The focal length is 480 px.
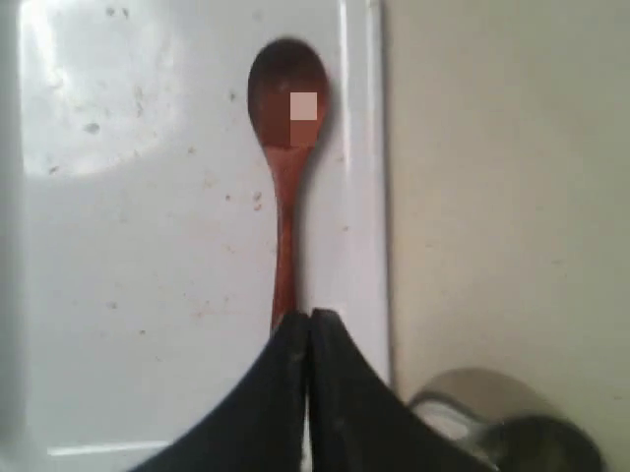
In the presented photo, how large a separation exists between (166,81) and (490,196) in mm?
180

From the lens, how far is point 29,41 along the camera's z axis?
245 mm

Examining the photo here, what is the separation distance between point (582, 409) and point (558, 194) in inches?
4.62

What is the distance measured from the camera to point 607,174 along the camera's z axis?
26.6 centimetres

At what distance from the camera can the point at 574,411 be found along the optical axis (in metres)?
0.26

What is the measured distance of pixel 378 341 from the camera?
252mm

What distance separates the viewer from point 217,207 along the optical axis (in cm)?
24.9

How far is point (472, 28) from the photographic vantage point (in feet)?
0.86

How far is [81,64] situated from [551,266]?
0.27 meters

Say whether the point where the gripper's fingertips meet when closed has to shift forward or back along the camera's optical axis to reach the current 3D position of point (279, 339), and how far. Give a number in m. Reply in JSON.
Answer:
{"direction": "back", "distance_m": 0.021}

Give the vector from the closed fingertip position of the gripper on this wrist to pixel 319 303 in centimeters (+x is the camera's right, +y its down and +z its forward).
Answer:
(0.3, 1.4, 13.2)

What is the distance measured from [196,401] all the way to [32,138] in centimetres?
15.5

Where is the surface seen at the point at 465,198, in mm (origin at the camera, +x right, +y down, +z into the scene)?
(81, -10, 260)

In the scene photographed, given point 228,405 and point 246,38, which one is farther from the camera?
point 246,38

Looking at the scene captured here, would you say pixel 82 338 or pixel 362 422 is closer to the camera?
pixel 362 422

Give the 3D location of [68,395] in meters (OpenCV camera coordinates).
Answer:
(-0.122, 0.089, 0.243)

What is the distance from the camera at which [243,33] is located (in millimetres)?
251

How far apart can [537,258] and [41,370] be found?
26.1 centimetres

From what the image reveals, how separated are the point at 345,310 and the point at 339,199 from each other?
0.190 ft

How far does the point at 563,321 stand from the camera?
0.864 feet

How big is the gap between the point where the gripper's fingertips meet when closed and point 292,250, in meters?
0.13

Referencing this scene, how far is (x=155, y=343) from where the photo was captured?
247 millimetres

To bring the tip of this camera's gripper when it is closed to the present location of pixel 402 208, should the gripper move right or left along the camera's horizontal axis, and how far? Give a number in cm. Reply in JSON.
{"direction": "right", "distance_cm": 4.8}

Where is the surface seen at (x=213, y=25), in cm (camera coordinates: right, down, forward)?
(-5.2, -9.8, 25.0)

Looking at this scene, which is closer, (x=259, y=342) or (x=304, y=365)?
(x=304, y=365)
